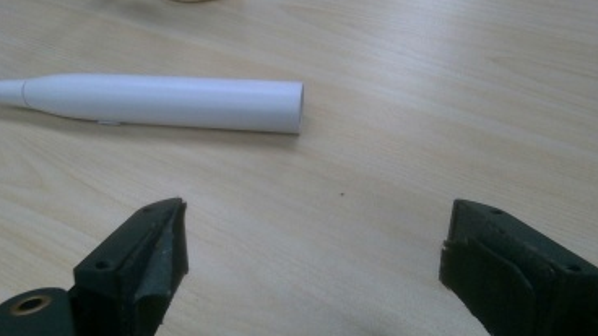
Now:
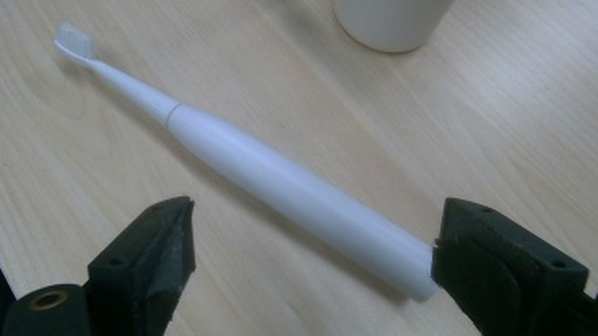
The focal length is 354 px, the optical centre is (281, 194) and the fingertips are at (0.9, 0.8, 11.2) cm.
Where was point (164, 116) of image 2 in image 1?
[19, 95]
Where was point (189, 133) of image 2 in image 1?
[49, 97]
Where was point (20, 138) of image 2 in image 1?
out of view
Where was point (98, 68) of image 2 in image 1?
out of view
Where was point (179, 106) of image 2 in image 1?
[27, 80]
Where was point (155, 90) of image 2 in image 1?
out of view
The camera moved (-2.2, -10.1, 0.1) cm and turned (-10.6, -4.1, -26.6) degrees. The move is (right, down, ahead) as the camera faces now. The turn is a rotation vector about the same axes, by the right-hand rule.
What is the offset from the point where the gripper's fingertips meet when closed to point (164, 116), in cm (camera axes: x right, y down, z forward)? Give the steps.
Match in image 1: (19, 95)
Lens distortion: small
Corrected for the turn = (19, 95) rotated by (10.6, 4.1, 26.6) degrees = (121, -83)
Disparity in y = -83 - 116 = -199 px
Pixels from centre = -83 - 194 = -277 px
Depth = (focal length · move down - pixels from centre · move ahead) / disparity = (354 · (-10.1) - (-277) · 0.1) / (-199) = (-3575.4 - (-27.7)) / (-199) = -3547.7 / (-199) = 17.8 cm
Right of the camera = (x - centre x) · depth / focal length = (164 - 281) · 17.8 / 354 = -5.9 cm
Down from the camera = (y - centre y) · depth / focal length = (116 - 194) · 17.8 / 354 = -3.9 cm
Offset = (right, down, depth) - fingertips = (-5.9, -3.9, 17.8) - (0.9, 0.8, 11.2) = (-6.8, -4.7, 6.6) cm
Between the fingers? no
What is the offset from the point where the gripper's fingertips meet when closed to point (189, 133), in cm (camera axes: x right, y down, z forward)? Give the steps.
Match in image 1: (49, 97)
Lens distortion: small
Corrected for the turn = (49, 97) rotated by (10.6, 4.1, 26.6) degrees = (148, -67)
Disparity in y = -67 - 133 = -200 px
Pixels from centre = -67 - 194 = -261 px
Depth = (focal length · move down - pixels from centre · move ahead) / disparity = (354 · (-10.1) - (-261) · 0.1) / (-200) = (-3575.4 - (-26.1)) / (-200) = -3549.3 / (-200) = 17.7 cm
Right of the camera = (x - centre x) · depth / focal length = (189 - 281) · 17.7 / 354 = -4.6 cm
Down from the camera = (y - centre y) · depth / focal length = (133 - 194) · 17.7 / 354 = -3.1 cm
Offset = (right, down, depth) - fingertips = (-4.6, -3.1, 17.7) - (0.9, 0.8, 11.2) = (-5.5, -3.9, 6.5) cm
Between the fingers? no
